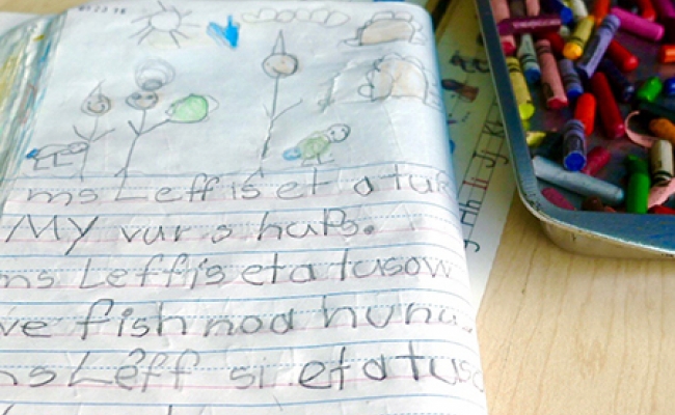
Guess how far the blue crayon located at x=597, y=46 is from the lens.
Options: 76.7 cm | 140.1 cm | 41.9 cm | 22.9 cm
76.7 cm
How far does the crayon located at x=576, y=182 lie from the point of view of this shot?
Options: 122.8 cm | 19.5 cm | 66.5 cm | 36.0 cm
66.5 cm
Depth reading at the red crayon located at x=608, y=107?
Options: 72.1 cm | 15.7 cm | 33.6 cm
72.1 cm
